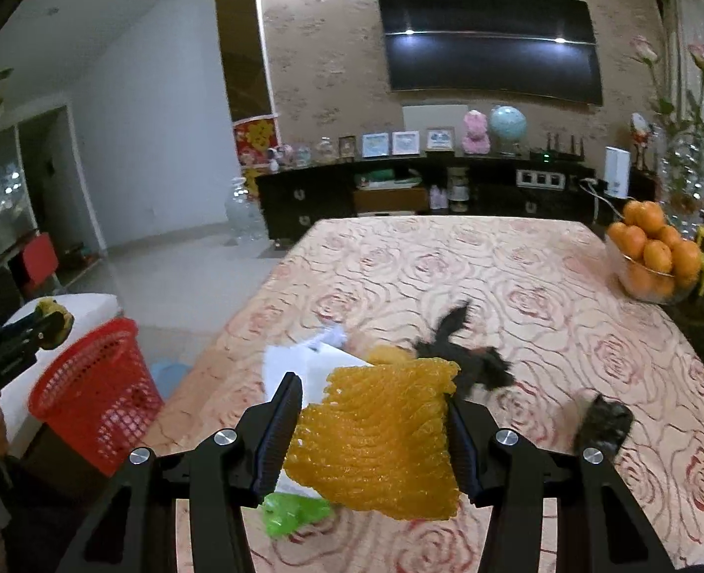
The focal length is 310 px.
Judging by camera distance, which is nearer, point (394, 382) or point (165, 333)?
point (394, 382)

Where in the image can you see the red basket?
(97, 395)

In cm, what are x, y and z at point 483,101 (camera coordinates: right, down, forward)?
(70.6, -104.2, 136.0)

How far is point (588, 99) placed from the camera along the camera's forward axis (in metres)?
1.063

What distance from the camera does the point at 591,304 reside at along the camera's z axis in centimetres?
32.0

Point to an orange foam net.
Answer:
(380,440)

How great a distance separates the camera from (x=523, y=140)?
1328 mm

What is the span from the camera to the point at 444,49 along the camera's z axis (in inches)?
46.56

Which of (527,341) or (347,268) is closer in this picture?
(527,341)

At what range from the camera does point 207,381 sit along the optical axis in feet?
1.011

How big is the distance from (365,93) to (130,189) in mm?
2336

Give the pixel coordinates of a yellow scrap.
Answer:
(389, 354)

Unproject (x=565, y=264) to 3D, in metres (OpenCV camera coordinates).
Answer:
(0.352, -0.042, 0.419)

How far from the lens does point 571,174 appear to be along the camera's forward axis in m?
1.057

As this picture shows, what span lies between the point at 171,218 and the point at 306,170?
165.3 cm

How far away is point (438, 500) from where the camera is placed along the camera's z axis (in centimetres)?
8.5

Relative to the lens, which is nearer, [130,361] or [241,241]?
[130,361]

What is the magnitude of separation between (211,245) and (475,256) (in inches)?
78.68

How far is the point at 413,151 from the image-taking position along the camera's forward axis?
1306mm

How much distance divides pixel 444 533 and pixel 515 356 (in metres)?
0.192
